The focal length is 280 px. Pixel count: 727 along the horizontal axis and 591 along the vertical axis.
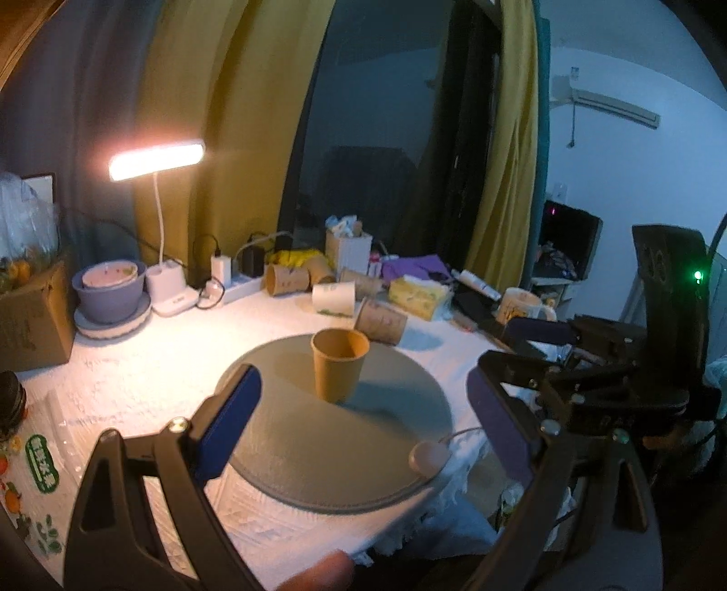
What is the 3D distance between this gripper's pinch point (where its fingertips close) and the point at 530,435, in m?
0.084

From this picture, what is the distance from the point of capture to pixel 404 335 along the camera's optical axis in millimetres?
517

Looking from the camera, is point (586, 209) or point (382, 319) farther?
point (586, 209)

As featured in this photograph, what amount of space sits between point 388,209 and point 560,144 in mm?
1817

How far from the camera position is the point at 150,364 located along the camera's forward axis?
311 mm

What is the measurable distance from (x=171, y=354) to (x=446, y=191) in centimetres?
125.4

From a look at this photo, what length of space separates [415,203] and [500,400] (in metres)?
1.202

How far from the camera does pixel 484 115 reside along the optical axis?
3.377 ft

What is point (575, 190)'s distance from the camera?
162.5cm

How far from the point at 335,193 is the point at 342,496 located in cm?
77.2

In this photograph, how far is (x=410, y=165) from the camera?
3.452ft

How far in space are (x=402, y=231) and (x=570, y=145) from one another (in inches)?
71.20

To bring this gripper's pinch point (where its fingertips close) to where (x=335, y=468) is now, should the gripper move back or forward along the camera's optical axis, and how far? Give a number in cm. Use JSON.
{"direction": "forward", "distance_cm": 11.5}

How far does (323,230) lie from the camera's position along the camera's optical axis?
0.801m

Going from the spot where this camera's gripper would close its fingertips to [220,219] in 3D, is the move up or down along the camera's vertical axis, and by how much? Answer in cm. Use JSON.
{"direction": "up", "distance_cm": 18.8}

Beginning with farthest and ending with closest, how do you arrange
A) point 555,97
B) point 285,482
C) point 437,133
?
point 555,97 > point 437,133 > point 285,482

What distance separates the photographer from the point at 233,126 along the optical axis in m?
0.413

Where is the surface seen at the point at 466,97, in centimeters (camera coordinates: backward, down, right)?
(-96.4, -89.4, 47.5)

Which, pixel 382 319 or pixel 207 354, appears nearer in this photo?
pixel 207 354

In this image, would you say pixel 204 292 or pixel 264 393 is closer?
pixel 264 393

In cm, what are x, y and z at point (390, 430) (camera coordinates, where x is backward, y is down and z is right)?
(-30.5, 16.2, 3.5)

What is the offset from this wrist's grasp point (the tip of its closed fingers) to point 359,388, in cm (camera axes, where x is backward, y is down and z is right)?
(-23.5, 9.4, -0.4)

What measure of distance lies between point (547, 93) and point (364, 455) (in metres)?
1.695

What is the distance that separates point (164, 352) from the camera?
34.4cm

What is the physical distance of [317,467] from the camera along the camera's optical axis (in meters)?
0.243

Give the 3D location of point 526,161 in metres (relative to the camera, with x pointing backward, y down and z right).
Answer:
(-1.044, -0.632, 0.782)

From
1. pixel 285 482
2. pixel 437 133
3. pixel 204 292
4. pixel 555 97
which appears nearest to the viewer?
pixel 285 482
